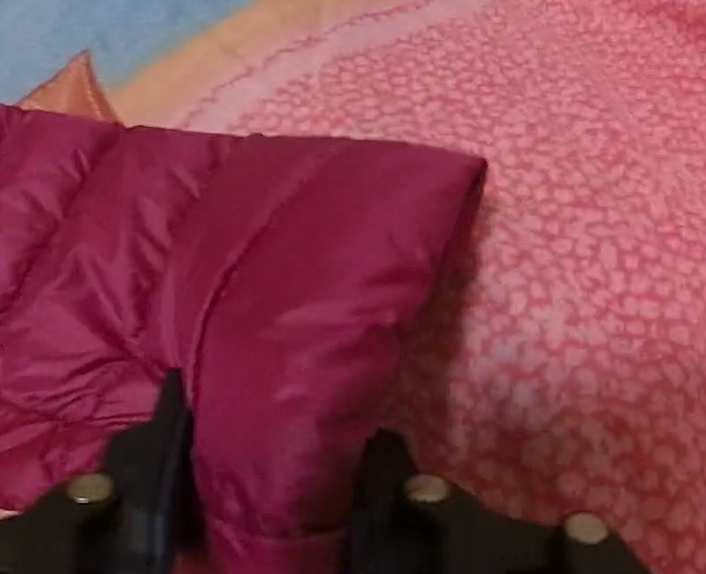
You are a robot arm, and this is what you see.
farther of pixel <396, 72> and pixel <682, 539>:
pixel <396, 72>
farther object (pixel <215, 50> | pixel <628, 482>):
pixel <215, 50>
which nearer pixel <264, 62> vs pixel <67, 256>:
pixel <67, 256>
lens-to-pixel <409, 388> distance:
13.1 centimeters
